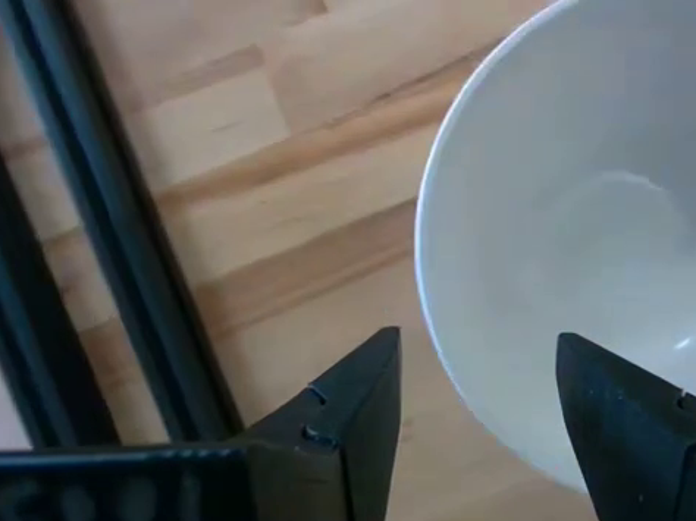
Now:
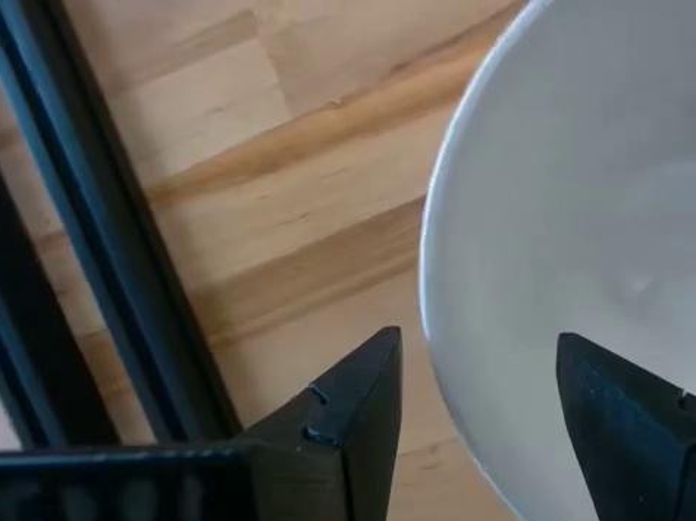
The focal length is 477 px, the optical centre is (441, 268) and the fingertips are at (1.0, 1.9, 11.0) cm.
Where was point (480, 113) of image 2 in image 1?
[459, 127]
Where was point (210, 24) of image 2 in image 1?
[220, 56]
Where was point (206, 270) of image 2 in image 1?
[208, 267]
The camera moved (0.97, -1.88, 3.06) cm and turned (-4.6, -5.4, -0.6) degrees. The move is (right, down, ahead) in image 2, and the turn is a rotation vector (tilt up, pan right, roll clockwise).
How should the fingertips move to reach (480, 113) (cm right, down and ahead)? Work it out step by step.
Same point in image 1: (459, 127)
Lens distortion: small
Without the rotation = (459, 127) rotated by (4.6, 5.4, 0.6) degrees = (507, 83)
Parallax in y = 83 - 113 = -30 px
Pixels from centre = 83 - 268 = -185 px
Depth = (focal length × move down - pixels from centre × move ahead) / parallax = (477 × (-1.88) - (-185) × 3.06) / (-30) = (-896.76 - (-566.1)) / (-30) = -330.66 / (-30) = 11.0 cm
Right of the camera = (x - centre x) × depth / focal length = (480 - 441) × 11.0 / 477 = 0.9 cm
Down from the camera = (y - centre y) × depth / focal length = (113 - 268) × 11.0 / 477 = -3.6 cm
From the fingertips = (right, down, depth) - fingertips = (0.9, -3.6, 11.0) - (1.0, 1.9, 11.0) = (-0.1, -5.5, 0.0) cm
Is that point where the fingertips would close? no
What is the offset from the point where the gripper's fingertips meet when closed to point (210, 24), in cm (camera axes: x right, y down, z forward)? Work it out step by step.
Same point in image 1: (220, 56)
Lens distortion: small
Without the rotation = (220, 56) rotated by (4.6, 5.4, 0.6) degrees = (267, 16)
Parallax in x = 267 - 210 = 57 px
Pixels from centre = 267 - 441 = -174 px
Depth = (focal length × move right - pixels from centre × move ahead) / parallax = (477 × 0.97 - (-174) × 3.06) / 57 = (462.69 - (-532.44)) / 57 = 995.13 / 57 = 17.5 cm
Right of the camera ≈ -8.6 cm
Down from the camera ≈ -9.1 cm
From the fingertips = (right, down, depth) - fingertips = (-8.6, -9.1, 17.5) - (1.0, 1.9, 11.0) = (-9.6, -11.0, 6.5) cm
Is that point where the fingertips would close? no
